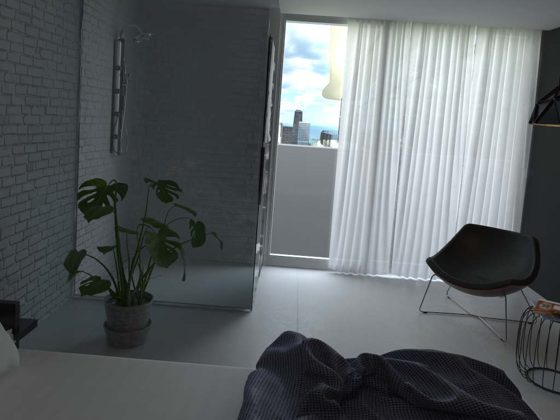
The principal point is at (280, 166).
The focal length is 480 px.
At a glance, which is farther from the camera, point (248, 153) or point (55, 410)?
point (248, 153)

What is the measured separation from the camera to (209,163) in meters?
3.63

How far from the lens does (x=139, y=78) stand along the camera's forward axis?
141 inches

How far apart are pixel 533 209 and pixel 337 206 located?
1819 millimetres

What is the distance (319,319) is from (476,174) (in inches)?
86.5

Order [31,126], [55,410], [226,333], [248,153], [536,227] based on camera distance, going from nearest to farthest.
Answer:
[55,410] < [31,126] < [226,333] < [248,153] < [536,227]

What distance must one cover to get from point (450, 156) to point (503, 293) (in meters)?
1.53

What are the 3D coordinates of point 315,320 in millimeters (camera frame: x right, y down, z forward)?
(266, 1160, 3642)

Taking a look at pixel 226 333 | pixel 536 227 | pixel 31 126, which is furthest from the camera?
pixel 536 227

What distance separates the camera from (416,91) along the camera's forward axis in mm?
4606

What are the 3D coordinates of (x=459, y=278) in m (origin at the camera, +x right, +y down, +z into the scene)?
(1.46, 0.91, 3.95)

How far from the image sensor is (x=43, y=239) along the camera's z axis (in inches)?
128

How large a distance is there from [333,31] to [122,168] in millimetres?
2426

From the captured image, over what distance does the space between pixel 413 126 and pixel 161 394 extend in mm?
3529

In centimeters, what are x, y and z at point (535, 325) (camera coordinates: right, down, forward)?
(204, 127, 385)

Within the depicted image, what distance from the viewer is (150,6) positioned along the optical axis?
11.6 feet

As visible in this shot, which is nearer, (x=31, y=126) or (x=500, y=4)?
(x=31, y=126)

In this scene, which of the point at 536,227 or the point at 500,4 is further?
the point at 536,227

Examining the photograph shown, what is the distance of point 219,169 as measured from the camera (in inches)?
143

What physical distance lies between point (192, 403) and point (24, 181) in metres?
1.91

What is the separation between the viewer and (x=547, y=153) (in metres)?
4.34

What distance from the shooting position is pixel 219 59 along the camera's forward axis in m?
3.55

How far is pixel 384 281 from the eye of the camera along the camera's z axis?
4667 millimetres
